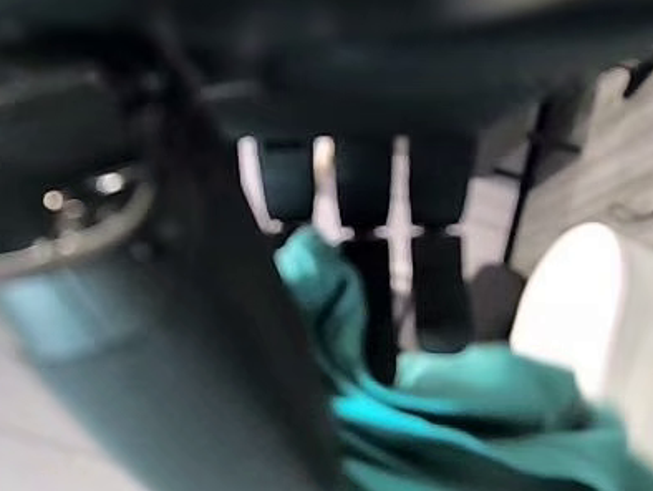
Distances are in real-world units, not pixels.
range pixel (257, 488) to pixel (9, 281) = 1.8 in
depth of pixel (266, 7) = 2.0 in
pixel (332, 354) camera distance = 4.6 in
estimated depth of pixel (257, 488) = 2.9 in
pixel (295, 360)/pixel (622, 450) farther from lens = Pixel (622, 450)
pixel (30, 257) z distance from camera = 2.0 in
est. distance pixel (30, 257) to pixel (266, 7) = 1.4 in
